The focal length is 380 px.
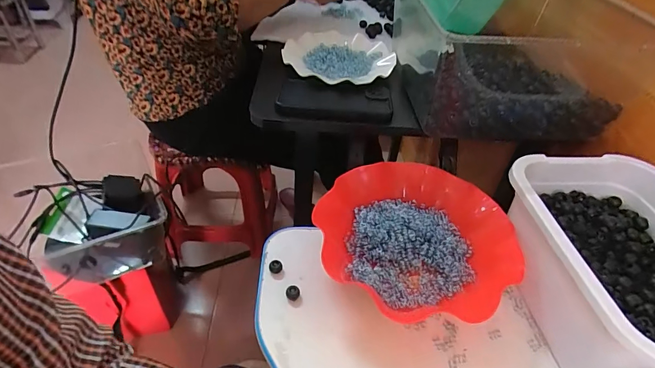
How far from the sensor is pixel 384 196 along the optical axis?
1.747 ft

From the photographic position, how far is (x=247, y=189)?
112.6 cm

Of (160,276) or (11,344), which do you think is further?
(160,276)

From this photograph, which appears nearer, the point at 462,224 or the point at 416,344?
the point at 416,344

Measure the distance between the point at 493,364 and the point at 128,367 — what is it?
33.8 centimetres

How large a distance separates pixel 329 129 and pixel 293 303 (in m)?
0.24

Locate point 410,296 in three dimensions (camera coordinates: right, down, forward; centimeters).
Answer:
(9.4, 12.7, 43.0)

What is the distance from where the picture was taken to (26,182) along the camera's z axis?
81.7 centimetres

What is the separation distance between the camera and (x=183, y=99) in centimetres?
84.5

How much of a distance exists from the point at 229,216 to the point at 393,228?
1.10 metres

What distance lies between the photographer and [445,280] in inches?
17.57

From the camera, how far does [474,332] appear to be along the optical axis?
0.41 m

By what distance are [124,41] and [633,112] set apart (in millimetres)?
901

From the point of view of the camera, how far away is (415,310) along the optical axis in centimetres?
41.0

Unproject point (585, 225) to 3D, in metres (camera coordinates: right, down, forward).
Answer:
(0.306, 0.050, 0.452)

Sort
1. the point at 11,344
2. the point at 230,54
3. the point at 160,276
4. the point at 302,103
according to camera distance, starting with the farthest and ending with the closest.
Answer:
the point at 160,276
the point at 230,54
the point at 302,103
the point at 11,344

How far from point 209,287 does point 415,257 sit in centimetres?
90.2

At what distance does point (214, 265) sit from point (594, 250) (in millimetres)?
1054

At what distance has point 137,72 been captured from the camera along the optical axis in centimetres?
81.2

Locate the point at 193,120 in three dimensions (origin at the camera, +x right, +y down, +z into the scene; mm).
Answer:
(-314, -149, 892)

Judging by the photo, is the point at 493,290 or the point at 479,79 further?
the point at 479,79

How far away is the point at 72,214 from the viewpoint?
0.87 metres

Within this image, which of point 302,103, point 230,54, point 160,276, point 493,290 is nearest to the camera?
point 493,290
